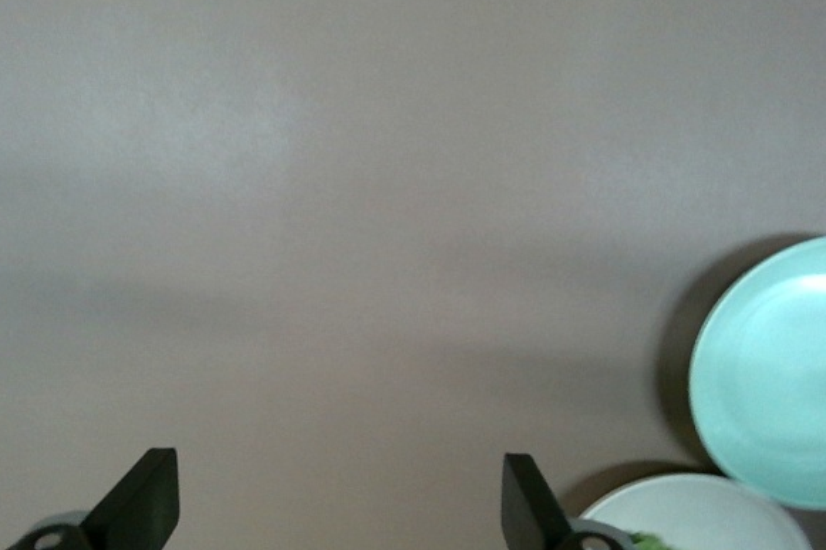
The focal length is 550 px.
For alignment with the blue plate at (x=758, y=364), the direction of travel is right.
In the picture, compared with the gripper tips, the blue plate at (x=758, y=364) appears higher.
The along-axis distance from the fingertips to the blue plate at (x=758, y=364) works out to 24 cm.
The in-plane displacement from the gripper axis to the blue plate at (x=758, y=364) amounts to 29 cm right and 3 cm down.
